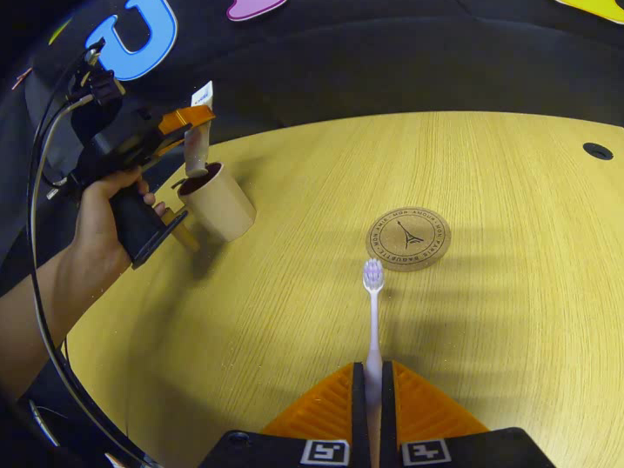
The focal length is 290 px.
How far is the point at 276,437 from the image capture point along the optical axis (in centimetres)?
6.9

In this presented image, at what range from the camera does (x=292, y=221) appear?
0.368 meters

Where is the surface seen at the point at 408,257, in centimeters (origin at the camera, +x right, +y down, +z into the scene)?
(9.5, 2.7, 26.4)

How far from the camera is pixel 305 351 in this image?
0.775 ft

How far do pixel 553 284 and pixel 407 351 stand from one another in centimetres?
15.4

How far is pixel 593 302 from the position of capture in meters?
0.148

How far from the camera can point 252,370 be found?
0.240 meters

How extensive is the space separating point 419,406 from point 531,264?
0.204 meters

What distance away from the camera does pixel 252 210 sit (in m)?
0.401

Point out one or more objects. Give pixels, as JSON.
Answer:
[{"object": "toothbrush", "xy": [372, 307]}]

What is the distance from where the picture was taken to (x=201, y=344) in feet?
0.933

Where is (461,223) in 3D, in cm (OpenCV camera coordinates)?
(15.9, -1.5, 26.9)

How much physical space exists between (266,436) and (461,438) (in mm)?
64

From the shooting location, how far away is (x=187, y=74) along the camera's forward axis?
471 mm

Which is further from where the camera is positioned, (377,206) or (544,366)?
(377,206)

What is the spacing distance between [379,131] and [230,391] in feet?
1.624

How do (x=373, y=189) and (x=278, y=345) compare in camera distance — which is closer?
(x=278, y=345)

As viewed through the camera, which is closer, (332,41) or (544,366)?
(544,366)
